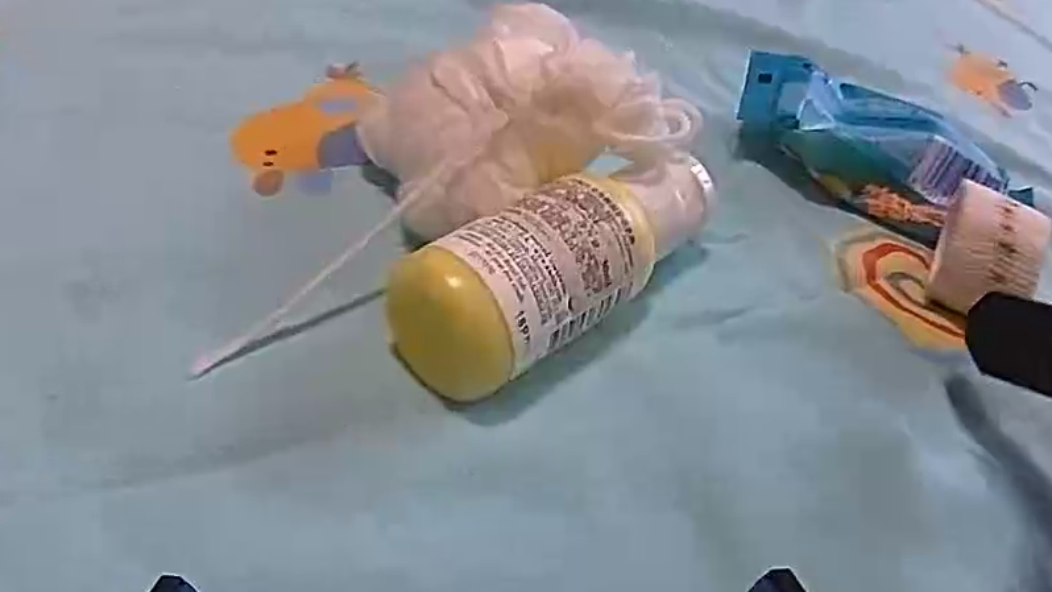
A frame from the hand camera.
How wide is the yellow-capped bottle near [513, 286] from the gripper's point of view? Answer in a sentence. It's about 29 mm across.
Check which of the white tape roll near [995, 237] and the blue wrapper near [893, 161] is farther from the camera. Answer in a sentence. The blue wrapper is farther.
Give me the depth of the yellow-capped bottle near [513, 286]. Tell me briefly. Looks like 147 mm.
